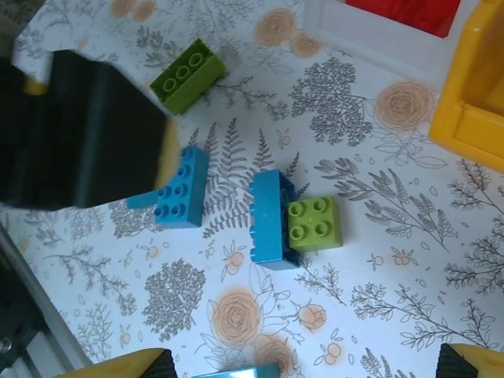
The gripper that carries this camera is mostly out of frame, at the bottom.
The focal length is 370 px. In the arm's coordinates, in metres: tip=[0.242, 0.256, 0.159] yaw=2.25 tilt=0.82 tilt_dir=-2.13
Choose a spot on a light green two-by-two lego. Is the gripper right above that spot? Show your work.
Light green two-by-two lego: at (198, 67)
Where the gripper would land: (384, 353)
Error right in the image ≈ -0.134 m
Error up in the image ≈ 0.237 m
Image right, in the arm's axes = (cos(yaw), sin(yaw)) = (cos(2.25), sin(2.25)) = (-0.628, 0.778)
Image up, in the arm's axes = (-sin(yaw), cos(yaw)) = (-0.778, -0.628)
Move = error right * image right + error up * image up = -0.134 * (-0.628, 0.778) + 0.237 * (-0.778, -0.628) = (-0.100, -0.253) m
Goal = tip + move = (0.242, 0.256) + (-0.100, -0.253) = (0.142, 0.003) m
Length of the move = sqrt((-0.100)^2 + (-0.253)^2) = 0.272 m
Lined up (within 0.02 m)? 0.272 >= 0.02, so no
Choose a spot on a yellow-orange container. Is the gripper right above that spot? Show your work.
Yellow-orange container: at (479, 123)
Where the gripper would land: (384, 353)
Error right in the image ≈ 0.069 m
Error up in the image ≈ 0.118 m
Image right, in the arm's axes = (cos(yaw), sin(yaw)) = (cos(2.25), sin(2.25)) = (-0.628, 0.778)
Image up, in the arm's axes = (-sin(yaw), cos(yaw)) = (-0.778, -0.628)
Move = error right * image right + error up * image up = 0.069 * (-0.628, 0.778) + 0.118 * (-0.778, -0.628) = (-0.135, -0.020) m
Goal = tip + move = (0.242, 0.256) + (-0.135, -0.020) = (0.107, 0.236) m
Length of the move = sqrt((-0.135)^2 + (-0.020)^2) = 0.136 m
Lined up (within 0.02 m)? 0.136 >= 0.02, so no
